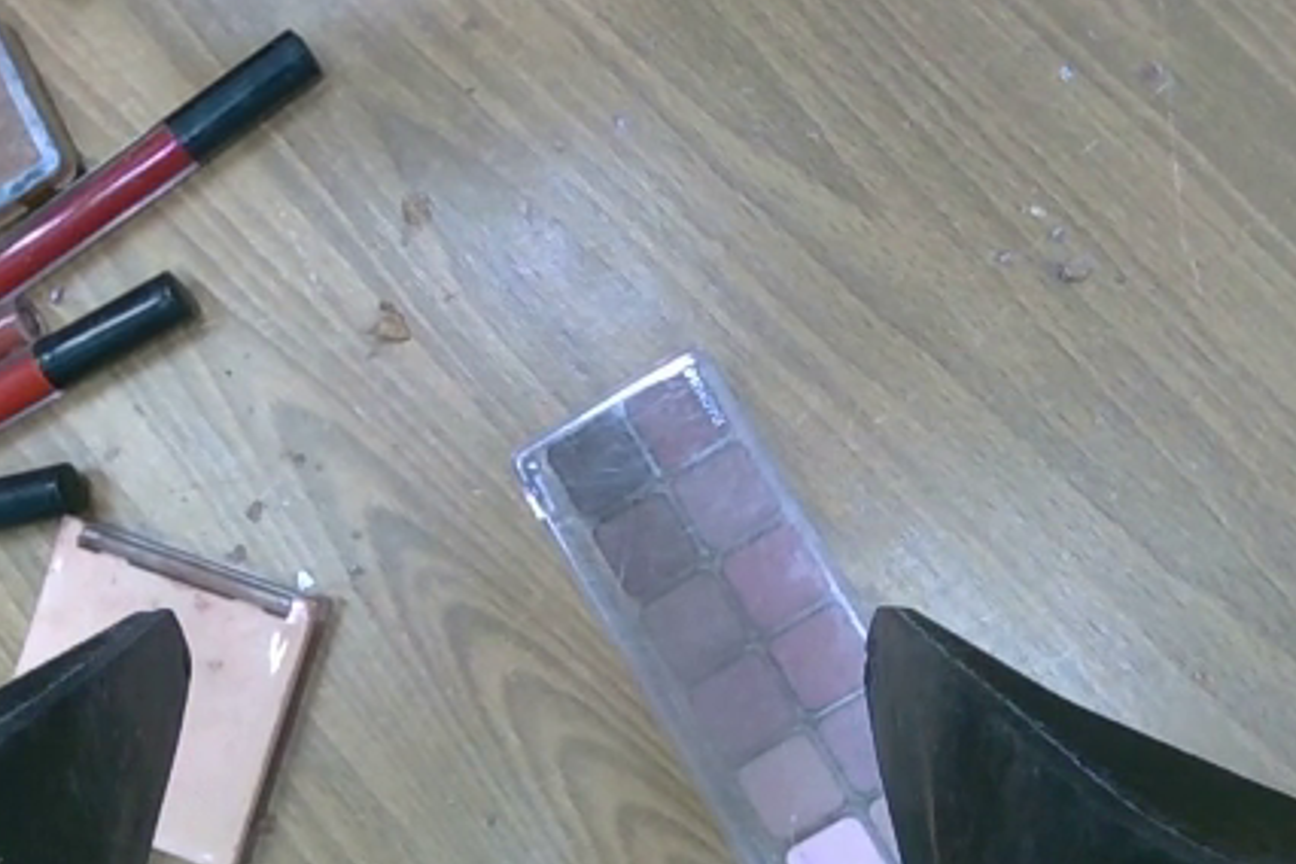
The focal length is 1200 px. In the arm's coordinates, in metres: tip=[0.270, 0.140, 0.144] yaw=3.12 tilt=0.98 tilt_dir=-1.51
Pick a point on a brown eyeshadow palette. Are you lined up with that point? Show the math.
Brown eyeshadow palette: pixel (658, 491)
Where the gripper would land if it went straight down: (607, 623)
Gap right in the image ≈ 0.012 m
Gap up in the image ≈ 0.029 m
Image right, in the arm's axes = (cos(yaw), sin(yaw)) = (cos(3.12), sin(3.12)) = (-1.000, 0.022)
Image up, in the arm's axes = (-sin(yaw), cos(yaw)) = (-0.022, -1.000)
Move = gap right × image right + gap up × image up = 0.012 × (-1.000, 0.022) + 0.029 × (-0.022, -1.000) = (-0.013, -0.029) m
New position = tip + move = (0.270, 0.140) + (-0.013, -0.029) = (0.257, 0.111) m
Distance to move = √((-0.013)² + (-0.029)²) = 0.032 m
Lined up (within 0.02 m)? 0.032 ≥ 0.02, so no
